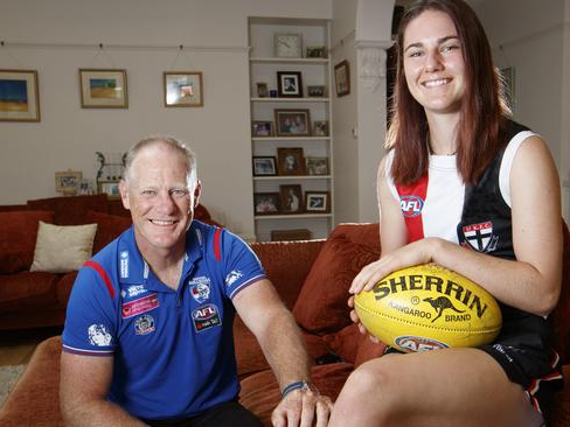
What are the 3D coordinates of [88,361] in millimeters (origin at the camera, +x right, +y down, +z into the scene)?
(-435, 328, 1277)

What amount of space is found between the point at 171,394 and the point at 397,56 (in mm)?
981

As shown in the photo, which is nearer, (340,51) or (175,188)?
(175,188)

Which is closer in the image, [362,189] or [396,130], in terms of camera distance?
[396,130]

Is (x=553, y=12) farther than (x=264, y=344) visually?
Yes

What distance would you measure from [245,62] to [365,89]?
4.85ft

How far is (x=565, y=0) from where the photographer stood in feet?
14.5

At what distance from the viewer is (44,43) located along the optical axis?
552cm

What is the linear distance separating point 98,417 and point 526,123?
504cm

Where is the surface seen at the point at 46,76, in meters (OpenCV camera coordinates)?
(-2.30, -1.32, 5.58)

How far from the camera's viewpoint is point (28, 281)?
3706 mm

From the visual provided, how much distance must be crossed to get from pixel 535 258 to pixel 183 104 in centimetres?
509

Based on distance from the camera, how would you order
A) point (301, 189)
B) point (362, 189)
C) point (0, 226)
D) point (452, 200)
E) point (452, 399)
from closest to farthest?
point (452, 399) < point (452, 200) < point (0, 226) < point (362, 189) < point (301, 189)

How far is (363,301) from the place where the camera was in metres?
1.12

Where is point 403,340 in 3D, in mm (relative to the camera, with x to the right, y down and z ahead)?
(229, 245, 1071)

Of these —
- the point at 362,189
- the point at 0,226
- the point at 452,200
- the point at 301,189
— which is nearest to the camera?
the point at 452,200

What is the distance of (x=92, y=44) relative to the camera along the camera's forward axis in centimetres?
558

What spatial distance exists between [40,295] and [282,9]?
3615mm

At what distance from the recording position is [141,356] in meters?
1.36

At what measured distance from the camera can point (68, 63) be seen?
559 centimetres

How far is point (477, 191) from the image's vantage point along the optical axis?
1144mm

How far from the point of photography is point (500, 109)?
1.16 meters

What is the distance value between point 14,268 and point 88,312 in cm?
295
